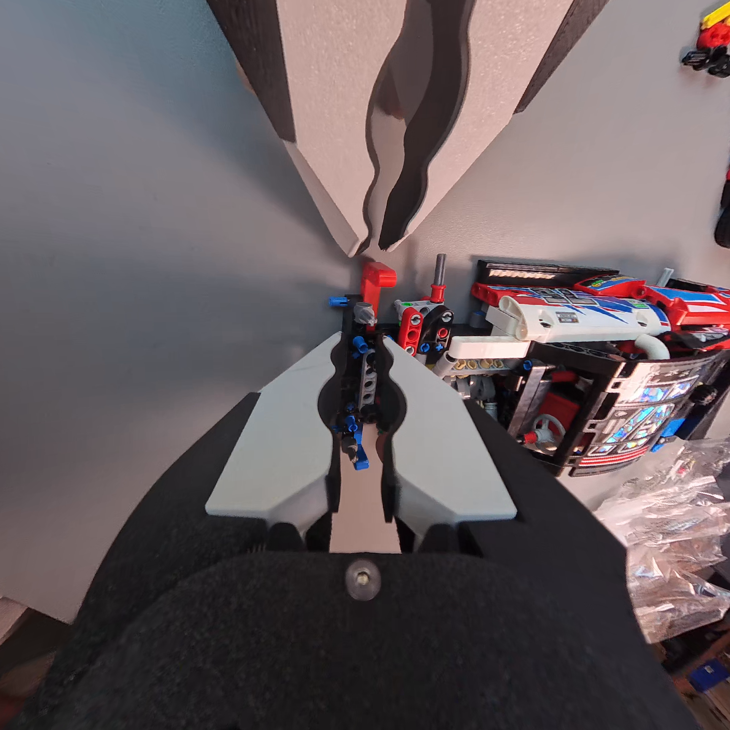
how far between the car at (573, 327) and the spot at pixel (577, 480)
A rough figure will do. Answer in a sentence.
From the car at (573, 327) to the spot at pixel (577, 480) it is 0.26 m.
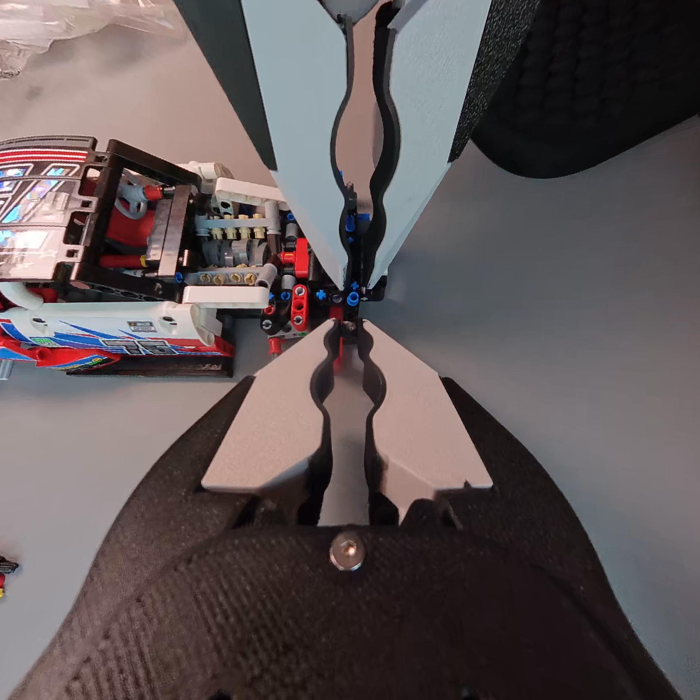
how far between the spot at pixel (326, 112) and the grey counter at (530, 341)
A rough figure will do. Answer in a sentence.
From the spot at pixel (326, 112) to the grey counter at (530, 341) it is 0.15 m.
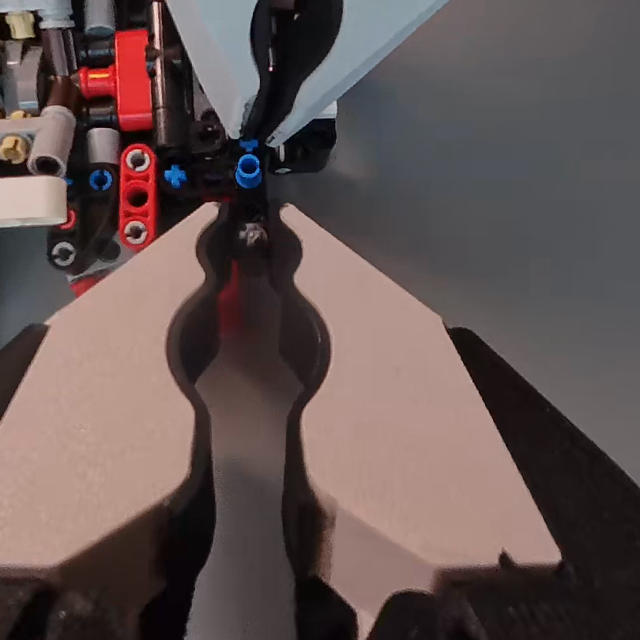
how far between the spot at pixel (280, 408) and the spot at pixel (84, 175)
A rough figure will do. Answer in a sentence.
From the spot at pixel (280, 408) to the spot at pixel (84, 175) it is 0.07 m.
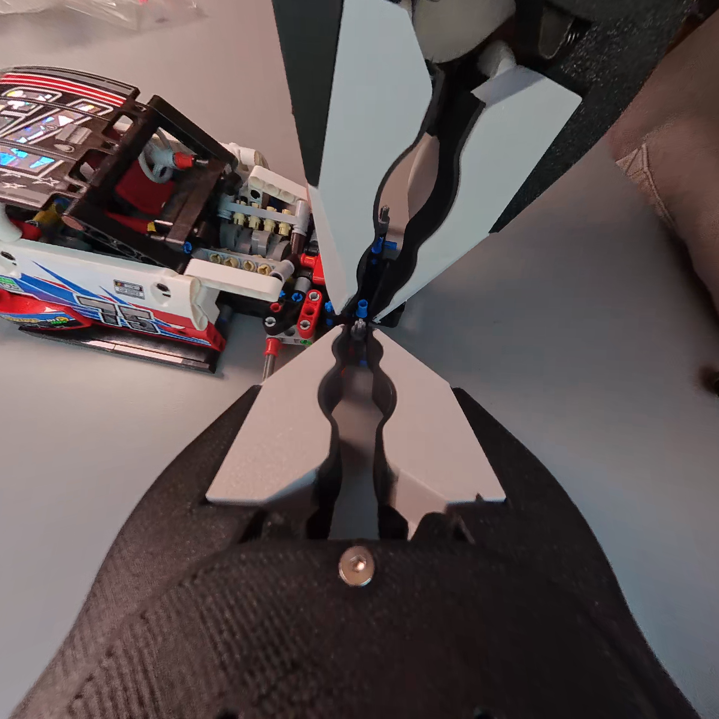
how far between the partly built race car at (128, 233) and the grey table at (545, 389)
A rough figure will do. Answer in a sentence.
From the partly built race car at (128, 233) to the grey table at (545, 389) it is 0.21 m.
